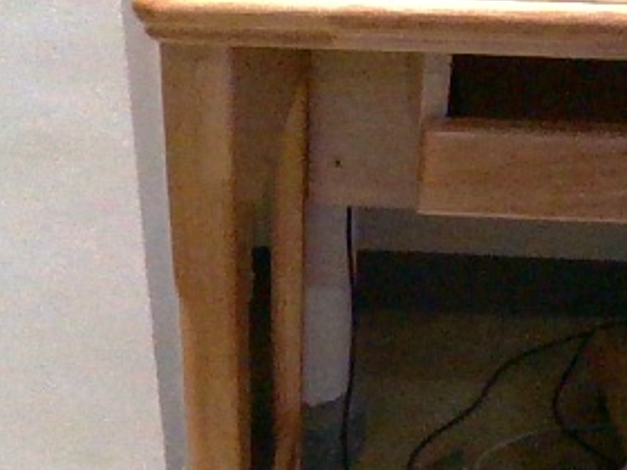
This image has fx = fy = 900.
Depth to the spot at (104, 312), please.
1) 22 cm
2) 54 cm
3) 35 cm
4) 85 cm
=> 4)
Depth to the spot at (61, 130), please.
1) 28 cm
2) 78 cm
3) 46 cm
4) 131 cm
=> 2)
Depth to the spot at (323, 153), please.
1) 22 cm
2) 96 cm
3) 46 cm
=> 2)
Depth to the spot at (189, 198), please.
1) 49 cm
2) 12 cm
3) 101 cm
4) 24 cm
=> 1)
